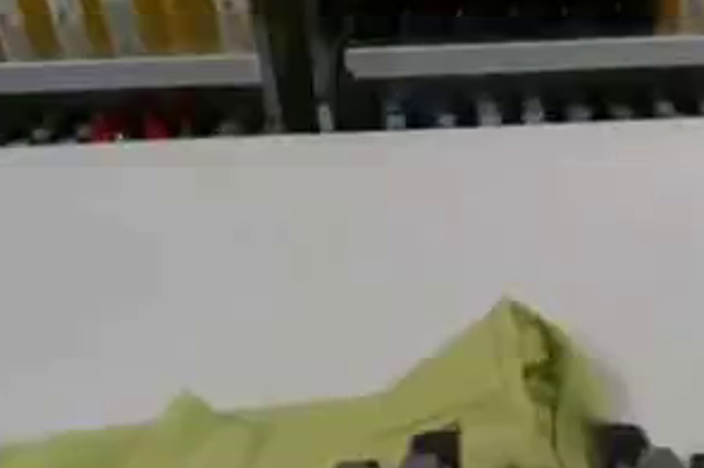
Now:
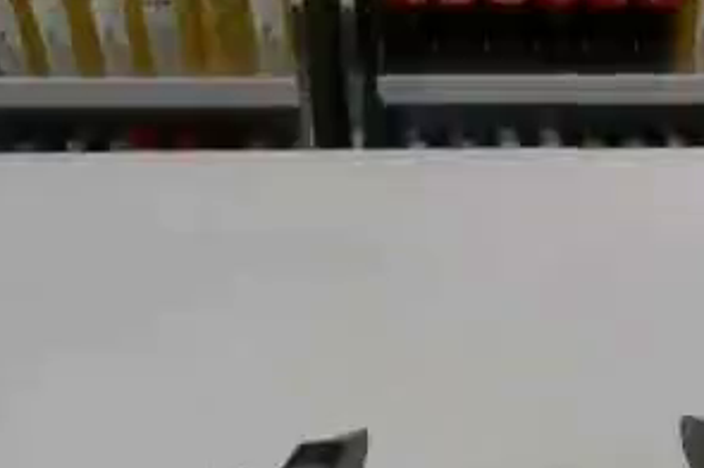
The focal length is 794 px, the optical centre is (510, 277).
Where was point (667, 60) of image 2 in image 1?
[651, 22]
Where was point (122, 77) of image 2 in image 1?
[80, 59]
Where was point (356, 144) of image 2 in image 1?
[324, 123]
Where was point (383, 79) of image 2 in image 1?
[351, 53]
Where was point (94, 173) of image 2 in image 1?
[17, 168]
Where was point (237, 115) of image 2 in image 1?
[206, 95]
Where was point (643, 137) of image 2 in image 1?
[630, 104]
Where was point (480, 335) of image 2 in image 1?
[412, 343]
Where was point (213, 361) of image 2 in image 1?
[110, 384]
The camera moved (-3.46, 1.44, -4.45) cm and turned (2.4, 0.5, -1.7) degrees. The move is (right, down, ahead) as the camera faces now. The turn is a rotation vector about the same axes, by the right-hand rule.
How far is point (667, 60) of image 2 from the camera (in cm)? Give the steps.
Same point in image 1: (651, 22)
Lens distortion: small
Corrected for the turn = (651, 22) rotated by (-2.4, -0.5, 1.7) degrees = (649, 63)
Disparity in x = 649 − 667 = -18 px
Pixels from centre = 649 − 510 = 139 px
Depth = (focal length × move right − pixels from centre × move ahead) ÷ disparity = (794 × (-3.46) − 139 × (-4.45)) ÷ (-18) = (-2747.24 − (-618.55)) ÷ (-18) = -2128.69 ÷ (-18) = 118.3 cm
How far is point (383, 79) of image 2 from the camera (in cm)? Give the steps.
Same point in image 1: (351, 53)
Lens distortion: small
Corrected for the turn = (351, 53) rotated by (-2.4, -0.5, 1.7) degrees = (352, 83)
Disparity in x = 352 − 383 = -31 px
Pixels from centre = 352 − 510 = -158 px
Depth = (focal length × move right − pixels from centre × move ahead) ÷ disparity = (794 × (-3.46) − (-158) × (-4.45)) ÷ (-31) = (-2747.24 − 703.1) ÷ (-31) = -3450.34 ÷ (-31) = 111.3 cm
